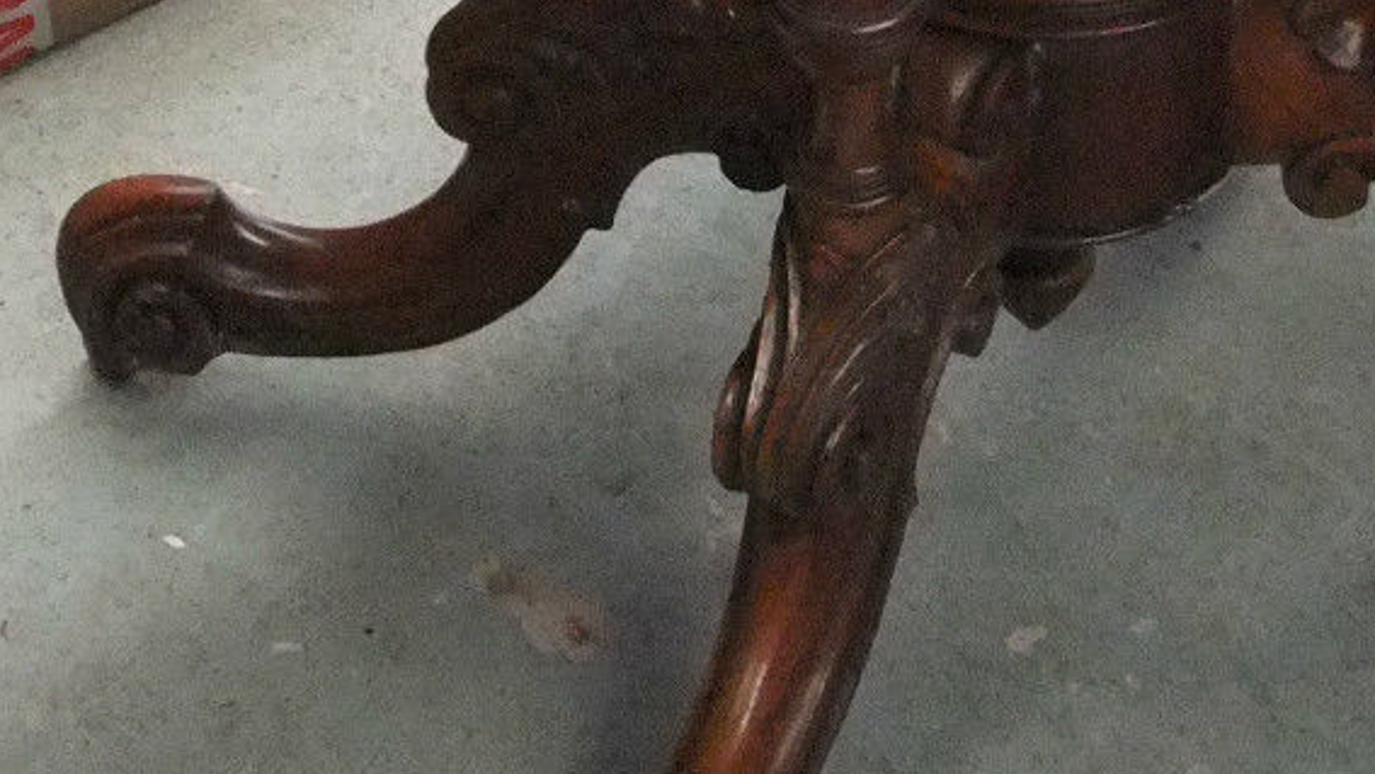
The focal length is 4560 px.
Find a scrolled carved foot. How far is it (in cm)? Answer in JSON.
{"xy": [508, 195], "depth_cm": 183.1}
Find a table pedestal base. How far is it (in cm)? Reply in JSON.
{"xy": [1012, 57], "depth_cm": 170.2}
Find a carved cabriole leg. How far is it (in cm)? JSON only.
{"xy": [820, 304], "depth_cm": 161.0}
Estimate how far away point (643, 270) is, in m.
1.980
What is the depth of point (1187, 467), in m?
1.850
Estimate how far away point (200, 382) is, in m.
1.910
